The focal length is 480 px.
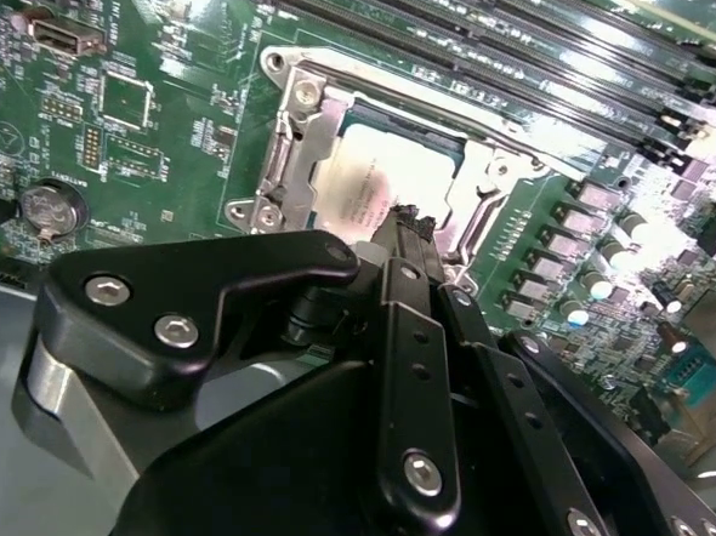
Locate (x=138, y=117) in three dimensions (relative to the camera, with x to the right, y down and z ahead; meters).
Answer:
(-0.075, -0.052, 0.165)

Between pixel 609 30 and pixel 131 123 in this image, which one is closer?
pixel 609 30

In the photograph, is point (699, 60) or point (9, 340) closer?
point (699, 60)

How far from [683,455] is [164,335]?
8.74 inches

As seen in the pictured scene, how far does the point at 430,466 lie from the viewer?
6.5 centimetres

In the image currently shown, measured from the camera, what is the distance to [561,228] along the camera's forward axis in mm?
175

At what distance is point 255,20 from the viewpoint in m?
0.148

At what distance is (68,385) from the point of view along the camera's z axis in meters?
0.072

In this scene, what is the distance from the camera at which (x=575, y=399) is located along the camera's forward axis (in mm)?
102

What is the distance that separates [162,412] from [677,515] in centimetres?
8.7

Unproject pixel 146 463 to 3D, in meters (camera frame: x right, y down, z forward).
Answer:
(-0.028, 0.026, 0.064)

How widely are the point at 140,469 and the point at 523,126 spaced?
5.76 inches

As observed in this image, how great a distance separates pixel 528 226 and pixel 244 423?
5.54 inches

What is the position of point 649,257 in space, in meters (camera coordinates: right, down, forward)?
(0.112, -0.004, 0.182)

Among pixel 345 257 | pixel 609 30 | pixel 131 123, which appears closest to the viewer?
pixel 345 257

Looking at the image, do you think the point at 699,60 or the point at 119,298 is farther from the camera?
the point at 699,60

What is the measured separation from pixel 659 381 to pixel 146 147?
235 mm

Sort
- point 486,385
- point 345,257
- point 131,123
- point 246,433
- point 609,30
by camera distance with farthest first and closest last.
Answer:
point 131,123 > point 609,30 > point 345,257 > point 486,385 > point 246,433

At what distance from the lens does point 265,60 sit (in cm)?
15.3

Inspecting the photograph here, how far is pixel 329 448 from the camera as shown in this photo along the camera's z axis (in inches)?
2.75

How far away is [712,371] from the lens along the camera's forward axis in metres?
0.197

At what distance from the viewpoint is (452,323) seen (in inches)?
4.40

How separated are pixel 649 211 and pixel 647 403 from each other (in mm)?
93
